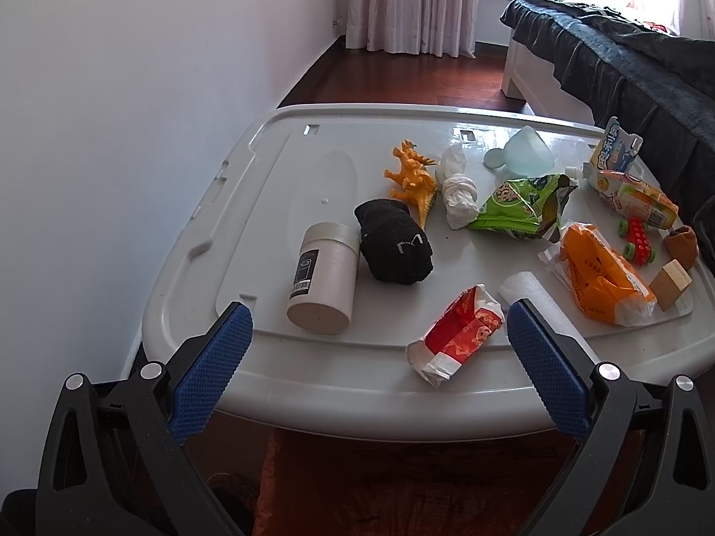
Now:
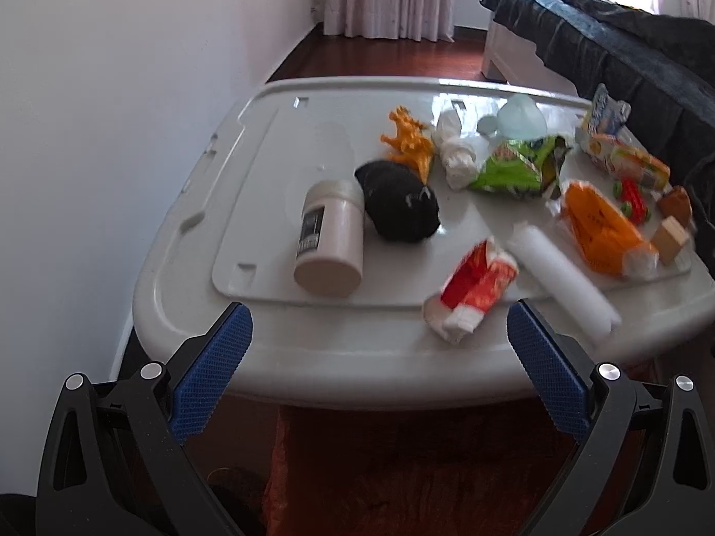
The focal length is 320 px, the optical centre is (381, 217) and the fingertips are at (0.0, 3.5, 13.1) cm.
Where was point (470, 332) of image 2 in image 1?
[447, 379]
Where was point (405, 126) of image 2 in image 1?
[409, 162]
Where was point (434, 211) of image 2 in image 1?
[426, 255]
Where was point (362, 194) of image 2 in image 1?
[358, 234]
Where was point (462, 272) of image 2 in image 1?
[448, 318]
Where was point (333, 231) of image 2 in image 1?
[324, 276]
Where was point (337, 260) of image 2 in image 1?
[326, 305]
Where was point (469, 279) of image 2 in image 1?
[456, 325]
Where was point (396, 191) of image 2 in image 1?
[390, 235]
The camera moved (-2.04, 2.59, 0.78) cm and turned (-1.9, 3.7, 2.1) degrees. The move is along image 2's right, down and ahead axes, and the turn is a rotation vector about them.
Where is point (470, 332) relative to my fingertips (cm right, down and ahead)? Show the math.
In image 1: (447, 379)
Lens distortion: large, but it mostly cancels out here
With the camera's turn undone = (447, 379) rotated by (1.9, -3.7, -2.1) degrees = (430, 362)
Parallax in x = 430 - 470 = -40 px
Pixels from centre = 430 - 381 = 49 px
Depth = (focal length * move right - pixels from centre * move ahead) / parallax = (320 * (-2.04) - 49 * 0.78) / (-40) = (-652.8 - 38.22) / (-40) = -691.02 / (-40) = 17.3 cm
Right of the camera: about 5.2 cm
Down from the camera: about 6.7 cm
From the fingertips = (right, down, depth) - fingertips = (5.2, 6.7, 17.3) - (0.0, 3.5, 13.1) = (5.2, 3.2, 4.2) cm
Is that point where the fingertips would close? no
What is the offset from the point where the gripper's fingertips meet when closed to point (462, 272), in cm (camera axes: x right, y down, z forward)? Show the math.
In image 1: (448, 318)
Lens distortion: small
With the camera's turn undone = (448, 318) rotated by (1.9, -3.7, -2.1) degrees = (430, 303)
Parallax in x = 430 - 462 = -32 px
Pixels from centre = 430 - 381 = 49 px
Depth = (focal length * move right - pixels from centre * move ahead) / parallax = (320 * (-2.04) - 49 * 0.78) / (-32) = (-652.8 - 38.22) / (-32) = -691.02 / (-32) = 21.6 cm
Right of the camera: about 5.6 cm
Down from the camera: about 3.8 cm
From the fingertips = (right, down, depth) - fingertips = (5.6, 3.8, 21.6) - (0.0, 3.5, 13.1) = (5.6, 0.3, 8.5) cm
Is that point where the fingertips would close? no
